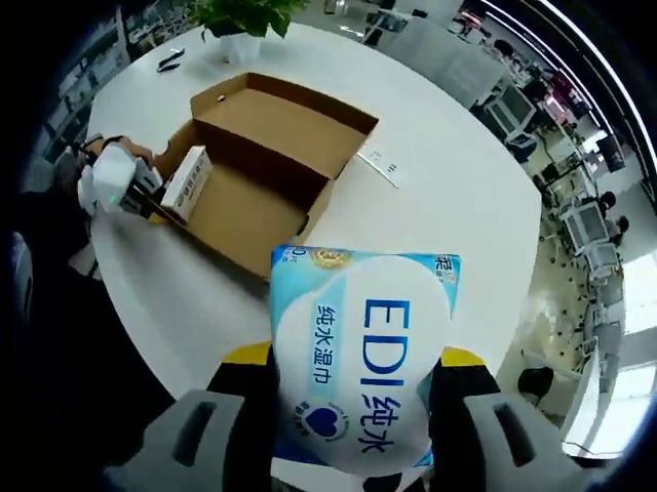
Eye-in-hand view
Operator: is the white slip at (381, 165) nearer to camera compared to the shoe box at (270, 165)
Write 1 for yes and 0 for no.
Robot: 0
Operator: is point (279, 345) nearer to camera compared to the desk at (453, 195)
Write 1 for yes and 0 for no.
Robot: 1
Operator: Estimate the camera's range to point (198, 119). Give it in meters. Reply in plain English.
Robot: In camera coordinates, point (198, 119) has a depth of 0.253m.
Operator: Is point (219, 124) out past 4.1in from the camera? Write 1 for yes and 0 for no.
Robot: 1
